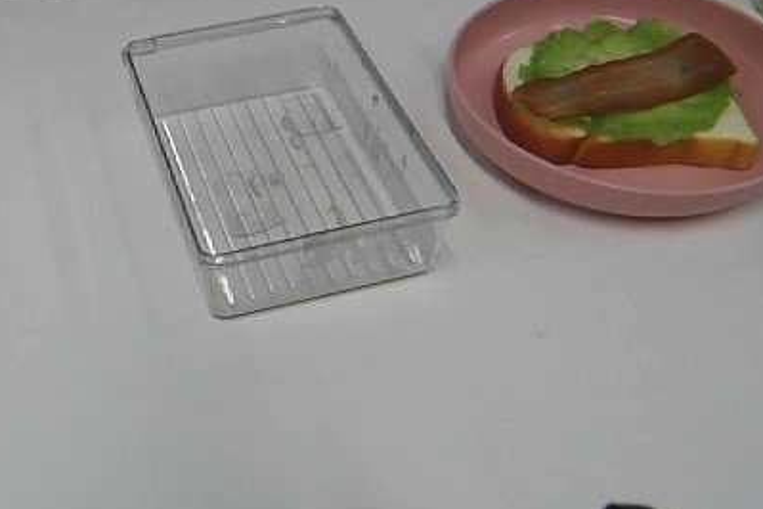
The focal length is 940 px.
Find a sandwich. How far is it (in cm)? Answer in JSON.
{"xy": [609, 92], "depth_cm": 53.7}
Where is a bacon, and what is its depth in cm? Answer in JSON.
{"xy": [685, 67], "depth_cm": 54.4}
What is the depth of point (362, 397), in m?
0.442
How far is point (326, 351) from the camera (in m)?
0.461
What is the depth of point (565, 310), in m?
0.476
